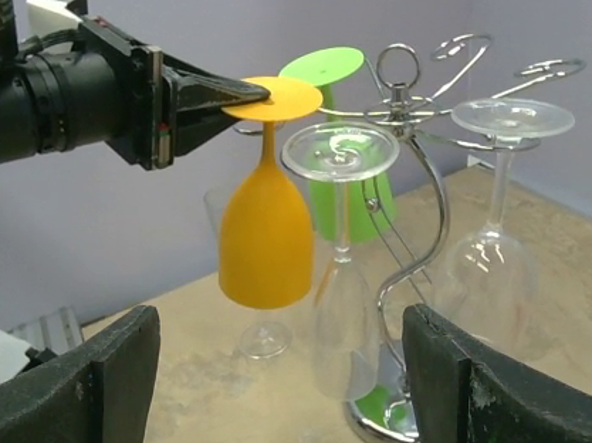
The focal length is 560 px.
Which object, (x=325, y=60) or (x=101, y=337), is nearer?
(x=101, y=337)

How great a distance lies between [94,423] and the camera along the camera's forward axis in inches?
3.75

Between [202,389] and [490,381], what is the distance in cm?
59.4

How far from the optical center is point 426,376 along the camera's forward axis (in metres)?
0.123

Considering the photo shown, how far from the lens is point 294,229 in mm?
428

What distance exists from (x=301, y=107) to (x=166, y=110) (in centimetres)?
9.1

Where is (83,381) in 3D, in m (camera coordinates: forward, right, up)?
(0.092, -0.036, -0.027)

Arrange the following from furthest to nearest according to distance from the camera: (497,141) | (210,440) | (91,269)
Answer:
1. (91,269)
2. (210,440)
3. (497,141)

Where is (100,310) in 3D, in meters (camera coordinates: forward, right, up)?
(0.835, -0.298, -0.135)

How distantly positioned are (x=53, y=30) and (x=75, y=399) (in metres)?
0.359

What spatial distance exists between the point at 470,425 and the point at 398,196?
2.857ft

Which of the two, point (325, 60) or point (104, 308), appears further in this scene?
point (104, 308)

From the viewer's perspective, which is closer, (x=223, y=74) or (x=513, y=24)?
(x=223, y=74)

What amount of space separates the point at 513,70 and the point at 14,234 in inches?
30.57

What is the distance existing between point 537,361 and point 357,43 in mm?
516

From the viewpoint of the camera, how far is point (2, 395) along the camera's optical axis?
8.5cm

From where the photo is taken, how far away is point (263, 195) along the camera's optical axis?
0.419 meters

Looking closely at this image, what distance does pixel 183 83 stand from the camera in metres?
0.340

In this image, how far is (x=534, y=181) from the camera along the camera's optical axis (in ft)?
3.052

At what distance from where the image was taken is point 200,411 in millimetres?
614

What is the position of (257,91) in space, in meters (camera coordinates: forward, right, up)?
(0.387, -0.026, 0.088)

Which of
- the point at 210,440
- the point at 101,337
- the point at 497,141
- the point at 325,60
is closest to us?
the point at 101,337

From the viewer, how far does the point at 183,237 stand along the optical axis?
2.781ft
